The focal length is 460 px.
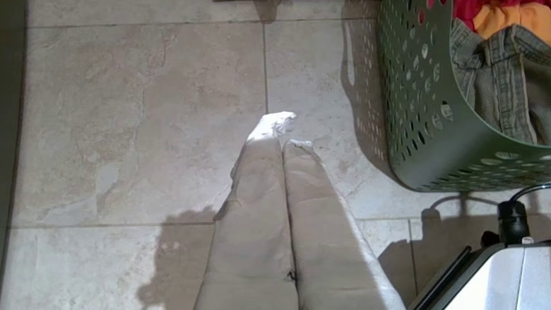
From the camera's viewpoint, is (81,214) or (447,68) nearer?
(447,68)

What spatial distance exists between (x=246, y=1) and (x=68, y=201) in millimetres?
464

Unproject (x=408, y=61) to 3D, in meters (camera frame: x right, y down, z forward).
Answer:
(0.163, -0.116, 0.589)

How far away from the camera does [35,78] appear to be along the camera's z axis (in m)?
0.785

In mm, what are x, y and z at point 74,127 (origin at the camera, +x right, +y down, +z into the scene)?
(-352, -48, 776)

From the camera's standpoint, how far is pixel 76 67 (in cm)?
80.2

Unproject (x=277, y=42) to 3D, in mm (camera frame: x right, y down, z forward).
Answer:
(0, -198, 819)

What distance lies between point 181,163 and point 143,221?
4.46 inches

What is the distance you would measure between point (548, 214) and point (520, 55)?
30.7 centimetres

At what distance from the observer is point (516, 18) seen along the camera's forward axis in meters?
0.648

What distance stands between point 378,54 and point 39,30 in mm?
596

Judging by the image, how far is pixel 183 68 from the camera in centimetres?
81.2

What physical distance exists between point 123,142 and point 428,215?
50.9cm

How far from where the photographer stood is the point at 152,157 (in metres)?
0.761

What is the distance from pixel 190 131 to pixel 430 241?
42.2 centimetres

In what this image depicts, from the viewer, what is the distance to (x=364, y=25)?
828 mm

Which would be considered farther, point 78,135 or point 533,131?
point 78,135

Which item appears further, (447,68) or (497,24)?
(497,24)

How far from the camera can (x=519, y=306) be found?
1.337ft

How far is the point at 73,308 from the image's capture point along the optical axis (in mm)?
685

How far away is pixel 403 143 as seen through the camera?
0.642m
